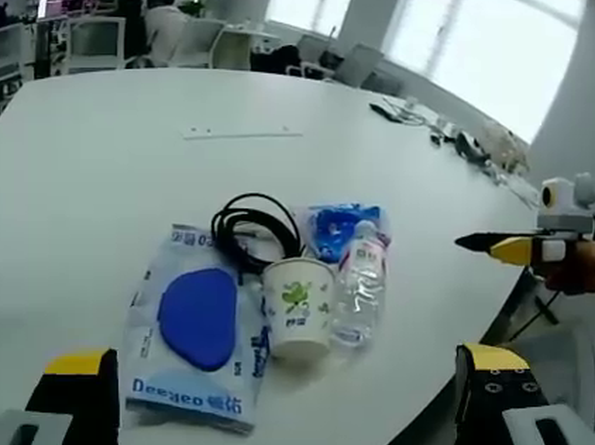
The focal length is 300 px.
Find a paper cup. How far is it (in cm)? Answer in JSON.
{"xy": [296, 282], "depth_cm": 26.5}
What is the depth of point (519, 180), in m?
1.125
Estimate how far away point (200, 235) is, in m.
0.337
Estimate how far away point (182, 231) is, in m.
0.335
